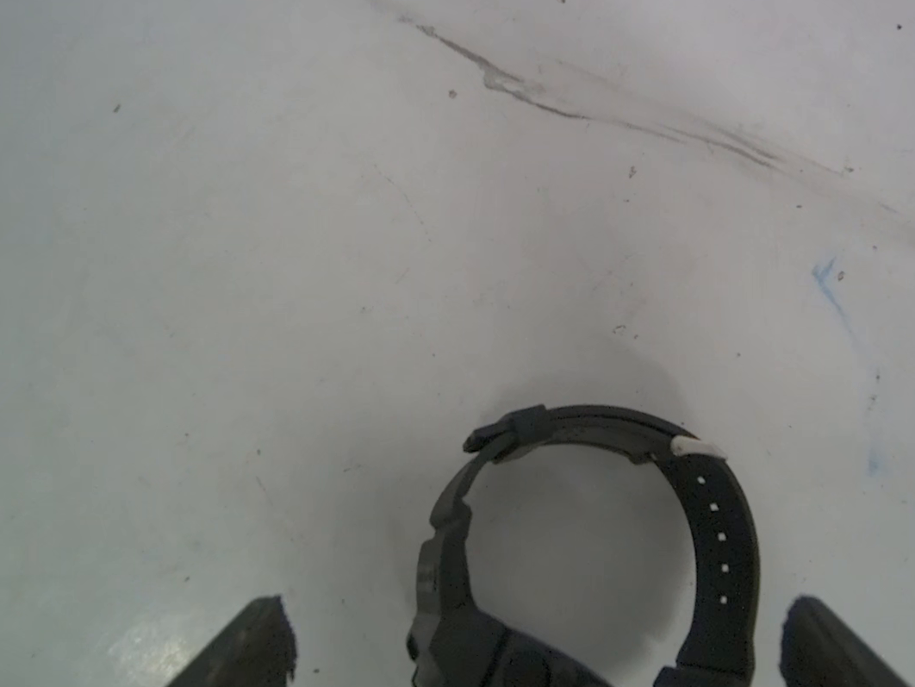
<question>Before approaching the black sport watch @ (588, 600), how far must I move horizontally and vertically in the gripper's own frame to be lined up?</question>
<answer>right: 16 mm; down: 38 mm</answer>
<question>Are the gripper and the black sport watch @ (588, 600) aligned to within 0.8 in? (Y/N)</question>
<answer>N</answer>
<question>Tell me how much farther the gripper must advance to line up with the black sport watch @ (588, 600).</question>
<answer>33 mm</answer>
